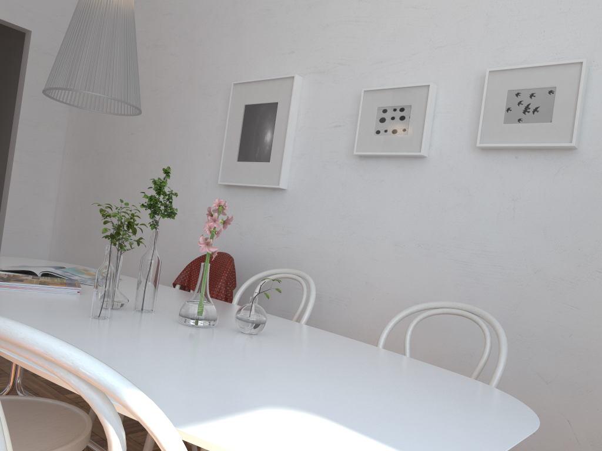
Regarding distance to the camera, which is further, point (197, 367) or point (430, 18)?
point (430, 18)

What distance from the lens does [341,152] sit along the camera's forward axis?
7.33 feet

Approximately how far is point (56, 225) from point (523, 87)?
3.31 m

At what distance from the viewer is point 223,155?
264 cm

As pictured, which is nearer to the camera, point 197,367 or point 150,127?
point 197,367

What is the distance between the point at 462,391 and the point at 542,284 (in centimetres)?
75

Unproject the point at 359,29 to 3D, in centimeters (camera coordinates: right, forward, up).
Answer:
(25, 223, 88)

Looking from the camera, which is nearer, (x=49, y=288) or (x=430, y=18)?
(x=49, y=288)

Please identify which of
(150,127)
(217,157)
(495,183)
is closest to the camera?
(495,183)

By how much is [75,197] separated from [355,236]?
239cm

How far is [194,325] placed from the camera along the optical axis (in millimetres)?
1357

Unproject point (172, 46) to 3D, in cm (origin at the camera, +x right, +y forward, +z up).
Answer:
(-76, 310, 112)

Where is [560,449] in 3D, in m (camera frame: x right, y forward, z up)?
(0.80, 1.60, -0.66)

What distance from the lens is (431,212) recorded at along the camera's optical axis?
76.5 inches

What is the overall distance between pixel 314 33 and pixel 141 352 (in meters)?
1.82

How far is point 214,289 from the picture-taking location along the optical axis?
217 cm

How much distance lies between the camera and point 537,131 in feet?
5.53

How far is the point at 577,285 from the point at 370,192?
83 cm

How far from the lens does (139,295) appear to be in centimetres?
146

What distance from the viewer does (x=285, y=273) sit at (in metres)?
1.98

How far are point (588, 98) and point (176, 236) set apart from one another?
2.08 m

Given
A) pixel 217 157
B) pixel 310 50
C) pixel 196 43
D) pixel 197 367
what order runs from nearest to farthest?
pixel 197 367 → pixel 310 50 → pixel 217 157 → pixel 196 43

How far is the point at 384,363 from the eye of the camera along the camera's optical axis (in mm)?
1244
